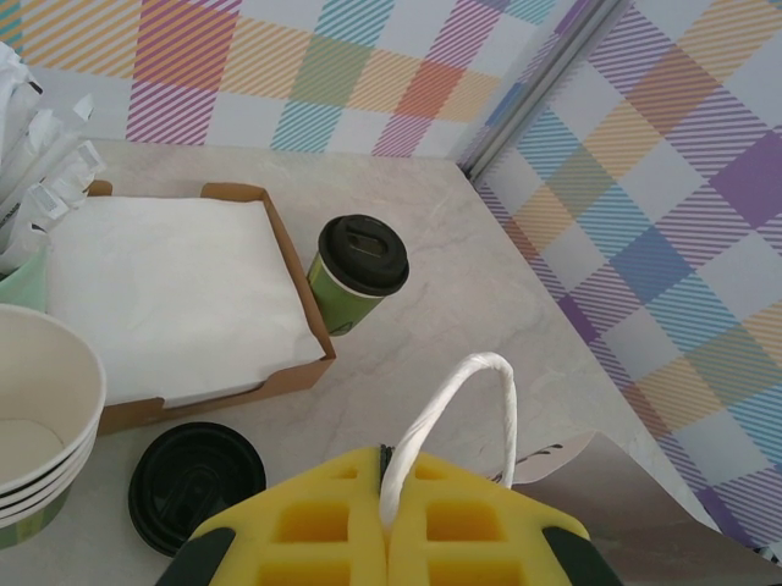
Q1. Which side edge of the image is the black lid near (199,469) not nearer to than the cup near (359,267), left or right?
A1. right

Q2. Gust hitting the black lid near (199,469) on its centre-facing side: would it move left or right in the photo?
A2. left

